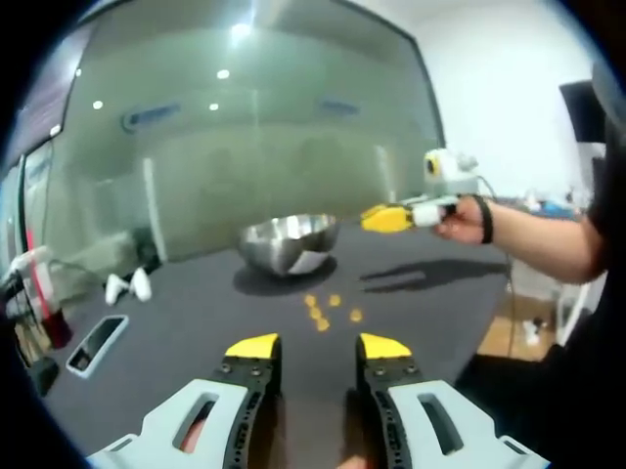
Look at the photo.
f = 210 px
Say whether the dark table at (196,322) is located less than 10 cm from the camera that shot this.
A. No B. Yes
Answer: A.
The stainless steel bowl at (289,239) — depth?
A. 19.3 cm B. 29.2 cm
Answer: B.
Please estimate how far the dark table at (196,322) lies from the stainless steel bowl at (289,239).
A. 40.8 cm B. 18.7 cm
Answer: B.
From point (247,325), how far is point (191,180)?
A. 39.5 cm B. 59.5 cm
Answer: B.
Check the photo: how much farther is point (444,82) than point (307,211)?
A. 19.7 cm B. 11.0 cm C. 35.4 cm
Answer: A.
Need to know the nearer one: point (191,180) or point (236,261).
A. point (236,261) B. point (191,180)
Answer: A.
